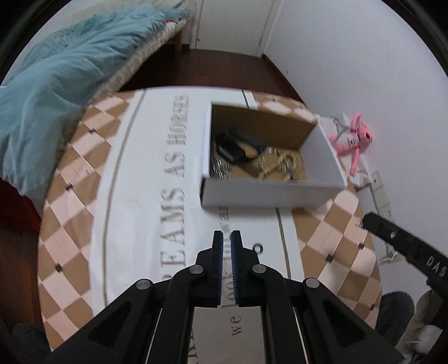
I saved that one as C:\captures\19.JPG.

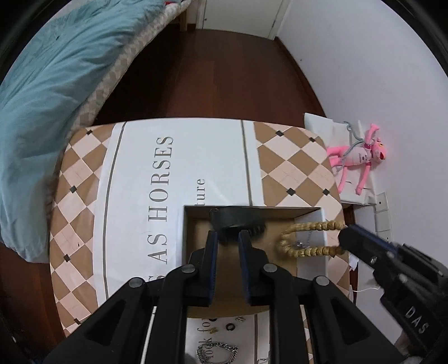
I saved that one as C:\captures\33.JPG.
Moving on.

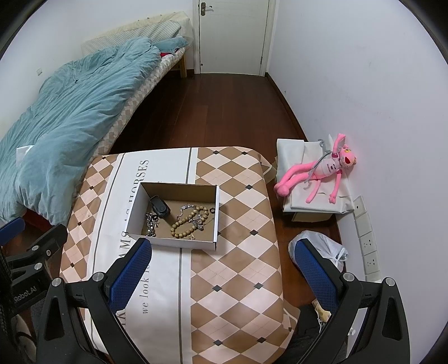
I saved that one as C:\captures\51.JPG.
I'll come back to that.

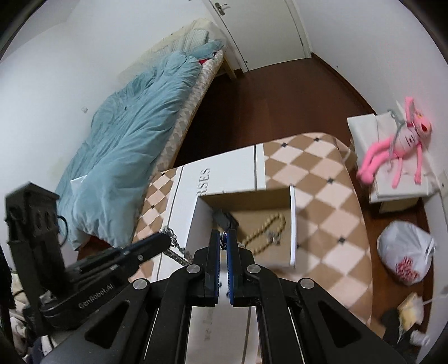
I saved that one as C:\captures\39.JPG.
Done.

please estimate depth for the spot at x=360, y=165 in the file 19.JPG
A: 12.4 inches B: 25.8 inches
B
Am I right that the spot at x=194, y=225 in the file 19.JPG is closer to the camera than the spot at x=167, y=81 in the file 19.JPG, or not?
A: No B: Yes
B
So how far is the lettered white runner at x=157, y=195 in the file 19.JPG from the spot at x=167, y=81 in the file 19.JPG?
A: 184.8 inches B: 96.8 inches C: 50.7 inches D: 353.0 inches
C
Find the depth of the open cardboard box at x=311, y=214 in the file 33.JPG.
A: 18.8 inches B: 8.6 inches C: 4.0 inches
B
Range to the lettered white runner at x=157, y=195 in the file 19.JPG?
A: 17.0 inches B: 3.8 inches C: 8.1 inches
C
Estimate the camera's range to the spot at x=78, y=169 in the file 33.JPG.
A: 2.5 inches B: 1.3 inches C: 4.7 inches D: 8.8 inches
D
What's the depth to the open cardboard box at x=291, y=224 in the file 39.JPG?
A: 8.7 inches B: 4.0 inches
A
